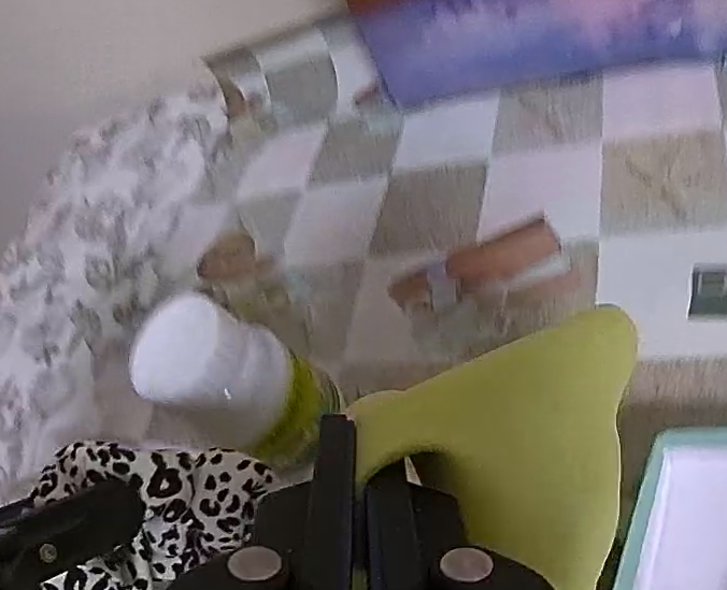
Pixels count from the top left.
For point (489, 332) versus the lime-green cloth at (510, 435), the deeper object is point (489, 332).
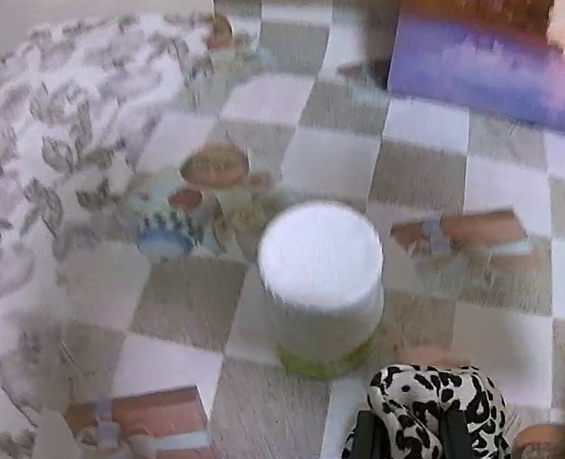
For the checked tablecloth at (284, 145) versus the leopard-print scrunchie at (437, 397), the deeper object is the checked tablecloth.
